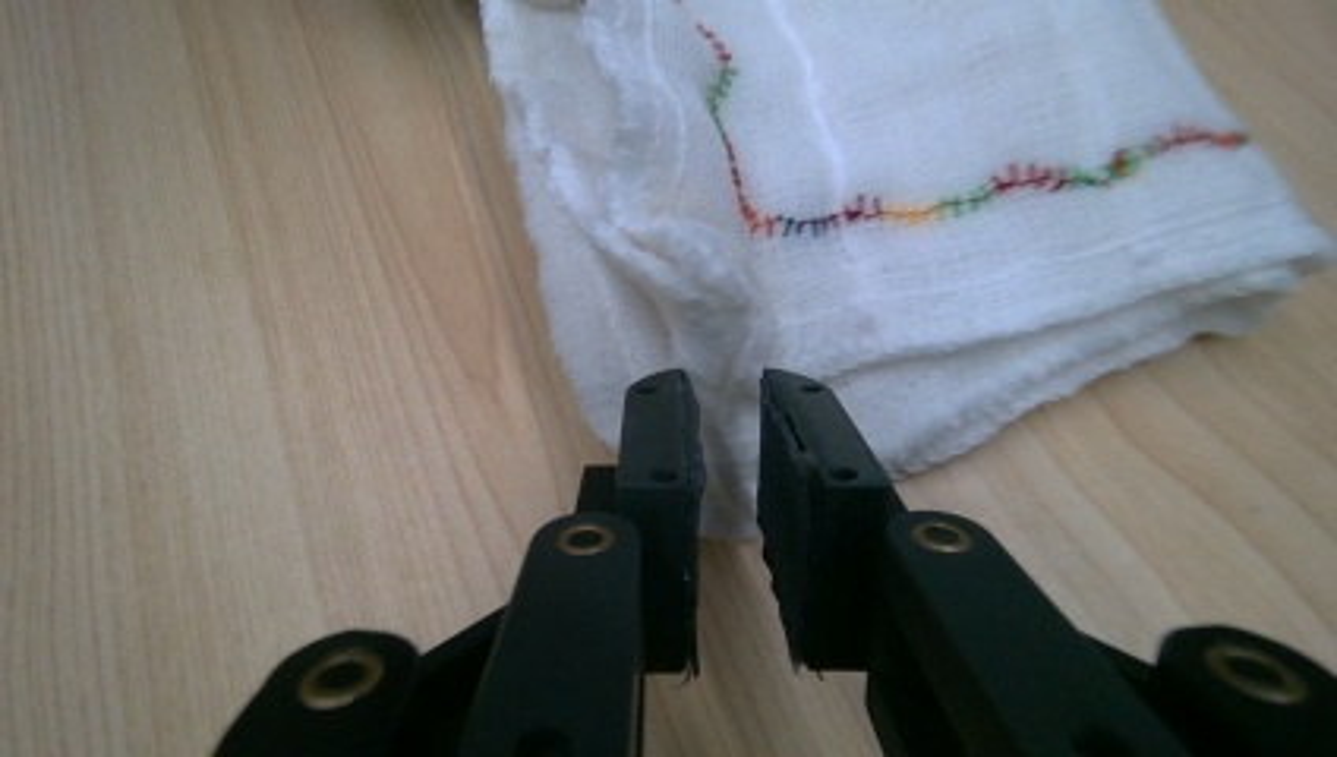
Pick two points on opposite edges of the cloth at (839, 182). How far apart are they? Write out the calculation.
Physical span ≈ 13.2 cm
Edge pixels: (547, 295), (1183, 50)
Span in pixels = √((1183 − 547)² + (295 − 50)²) = 682 px
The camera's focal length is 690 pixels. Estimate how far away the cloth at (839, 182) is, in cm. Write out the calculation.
Distance = focal length × physical span / span in pixels = 690 × 13.2 / 682 = 13.4 cm
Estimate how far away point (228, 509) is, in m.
0.121
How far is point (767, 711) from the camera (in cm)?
10.9
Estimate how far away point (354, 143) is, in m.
0.159
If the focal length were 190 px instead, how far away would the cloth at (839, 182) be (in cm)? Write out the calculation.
Distance = focal length × physical span / span in pixels = 190 × 13.2 / 682 = 3.7 cm
